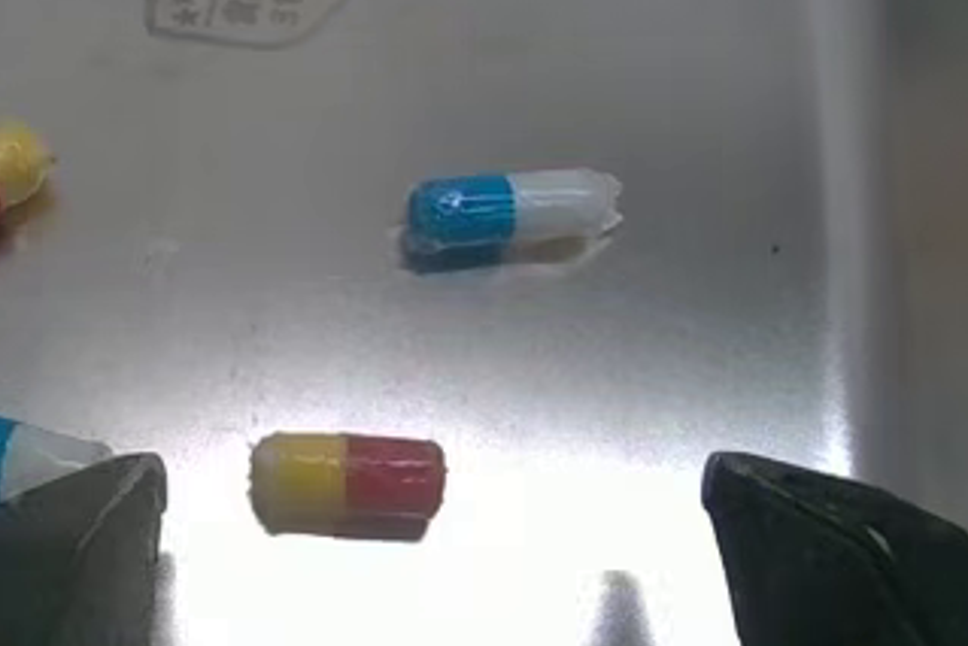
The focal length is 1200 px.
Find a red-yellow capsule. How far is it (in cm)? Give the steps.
Position in the image: (350, 480)
Edge pixels: (250, 480), (441, 480)
Span in pixels = 441 − 250 = 191 px
True span ≈ 1.8 cm
Distance = focal length × true span ÷ span in pixels = 1200 × 1.8 ÷ 191 = 11.3 cm
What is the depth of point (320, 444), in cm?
11.3
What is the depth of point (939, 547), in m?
0.08
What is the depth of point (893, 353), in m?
0.12
